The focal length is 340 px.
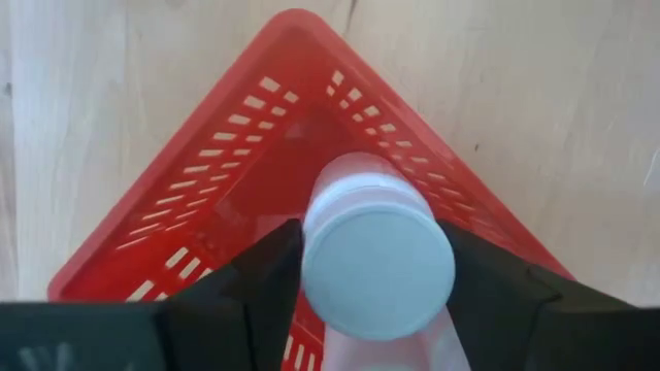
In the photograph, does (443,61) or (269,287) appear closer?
(269,287)

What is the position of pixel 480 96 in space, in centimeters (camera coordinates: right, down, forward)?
(6.1, -3.6, 13.5)

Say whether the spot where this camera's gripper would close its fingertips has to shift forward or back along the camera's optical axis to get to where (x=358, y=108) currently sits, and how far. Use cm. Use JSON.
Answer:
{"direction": "forward", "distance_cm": 2.5}

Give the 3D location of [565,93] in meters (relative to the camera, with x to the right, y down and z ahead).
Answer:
(0.096, -0.038, 0.135)

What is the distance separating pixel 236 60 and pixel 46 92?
0.269ft

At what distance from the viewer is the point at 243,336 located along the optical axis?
68 mm

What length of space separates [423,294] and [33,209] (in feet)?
0.558

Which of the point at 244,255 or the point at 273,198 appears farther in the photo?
the point at 273,198

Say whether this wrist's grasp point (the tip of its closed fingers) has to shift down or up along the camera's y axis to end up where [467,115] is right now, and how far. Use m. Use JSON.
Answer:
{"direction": "up", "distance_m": 0.047}

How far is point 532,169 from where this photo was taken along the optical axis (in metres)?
0.142

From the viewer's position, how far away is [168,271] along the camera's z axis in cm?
13.9

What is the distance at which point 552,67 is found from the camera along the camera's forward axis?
0.133 metres

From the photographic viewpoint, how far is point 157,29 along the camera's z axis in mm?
131

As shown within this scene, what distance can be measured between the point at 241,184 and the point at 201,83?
0.044 m

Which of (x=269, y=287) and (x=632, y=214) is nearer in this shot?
(x=269, y=287)

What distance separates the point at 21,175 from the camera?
0.473 feet

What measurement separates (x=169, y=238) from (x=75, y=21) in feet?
0.308

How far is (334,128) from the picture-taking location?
13.7cm

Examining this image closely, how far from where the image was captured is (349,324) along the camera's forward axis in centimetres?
7.8

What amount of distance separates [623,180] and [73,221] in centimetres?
24.2

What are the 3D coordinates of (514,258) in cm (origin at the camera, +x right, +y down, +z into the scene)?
(4.3, 1.7, 7.7)

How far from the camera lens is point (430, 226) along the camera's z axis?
0.244 ft

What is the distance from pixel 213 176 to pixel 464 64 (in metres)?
0.110

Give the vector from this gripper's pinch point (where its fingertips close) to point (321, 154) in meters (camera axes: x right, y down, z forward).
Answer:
(-0.014, -0.032, 0.030)

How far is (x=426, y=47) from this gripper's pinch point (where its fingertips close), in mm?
81
